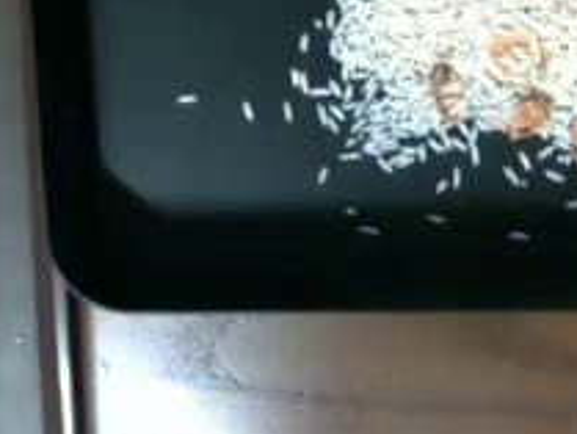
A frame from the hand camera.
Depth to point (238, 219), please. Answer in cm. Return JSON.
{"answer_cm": 30.8}
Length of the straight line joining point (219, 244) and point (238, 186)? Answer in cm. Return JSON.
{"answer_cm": 2.1}
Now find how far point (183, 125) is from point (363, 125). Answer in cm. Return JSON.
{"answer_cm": 5.9}
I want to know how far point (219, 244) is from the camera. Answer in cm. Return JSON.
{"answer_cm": 30.8}
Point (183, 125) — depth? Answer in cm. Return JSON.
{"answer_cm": 30.0}
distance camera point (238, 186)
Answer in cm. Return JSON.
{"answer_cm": 30.5}
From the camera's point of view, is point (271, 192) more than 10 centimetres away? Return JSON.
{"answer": true}
